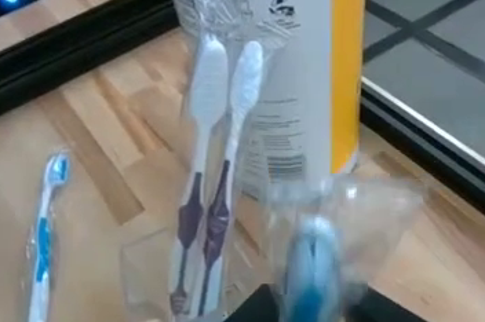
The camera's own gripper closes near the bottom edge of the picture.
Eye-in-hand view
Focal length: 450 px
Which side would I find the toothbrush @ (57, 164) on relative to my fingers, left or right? left
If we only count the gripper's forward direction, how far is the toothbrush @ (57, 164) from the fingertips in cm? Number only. 27.6
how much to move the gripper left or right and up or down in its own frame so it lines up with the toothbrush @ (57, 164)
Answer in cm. left 19.7; down 2.5
